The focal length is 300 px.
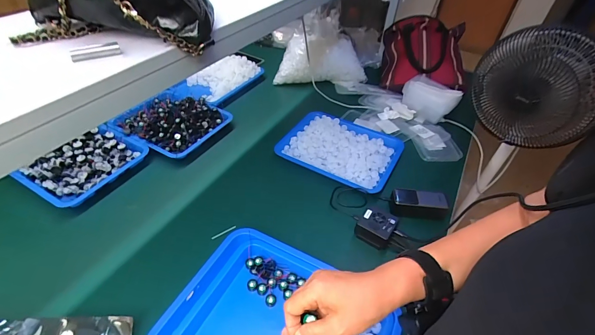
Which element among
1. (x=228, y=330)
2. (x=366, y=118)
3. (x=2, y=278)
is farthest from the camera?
(x=366, y=118)

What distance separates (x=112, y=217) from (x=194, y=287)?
343mm

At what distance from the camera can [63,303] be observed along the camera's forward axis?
705mm

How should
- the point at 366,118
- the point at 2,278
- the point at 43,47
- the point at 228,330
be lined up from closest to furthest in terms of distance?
the point at 43,47
the point at 228,330
the point at 2,278
the point at 366,118

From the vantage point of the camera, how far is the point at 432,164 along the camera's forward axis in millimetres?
880

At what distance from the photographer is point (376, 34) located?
128.2cm

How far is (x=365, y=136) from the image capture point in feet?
3.023

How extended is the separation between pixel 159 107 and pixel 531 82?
987 mm

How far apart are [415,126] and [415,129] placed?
1.6 centimetres

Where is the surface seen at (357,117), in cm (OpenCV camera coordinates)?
(20.8, -17.3, 102.6)

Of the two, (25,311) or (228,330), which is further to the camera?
(25,311)

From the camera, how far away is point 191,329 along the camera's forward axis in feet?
1.725

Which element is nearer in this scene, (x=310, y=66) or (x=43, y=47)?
(x=43, y=47)

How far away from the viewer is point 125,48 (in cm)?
40.5

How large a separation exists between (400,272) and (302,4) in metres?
0.587

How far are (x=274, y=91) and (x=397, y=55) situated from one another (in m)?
0.489

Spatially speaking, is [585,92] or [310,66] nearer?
[585,92]

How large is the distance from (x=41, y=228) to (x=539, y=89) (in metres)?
1.236

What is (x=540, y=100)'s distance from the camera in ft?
2.371

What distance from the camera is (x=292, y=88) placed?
1097 millimetres

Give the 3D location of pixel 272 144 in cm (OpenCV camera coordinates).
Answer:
(-8.6, -7.8, 101.7)

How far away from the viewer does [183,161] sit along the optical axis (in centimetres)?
84.3

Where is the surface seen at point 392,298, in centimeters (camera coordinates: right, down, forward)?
(10.0, 13.8, 31.2)
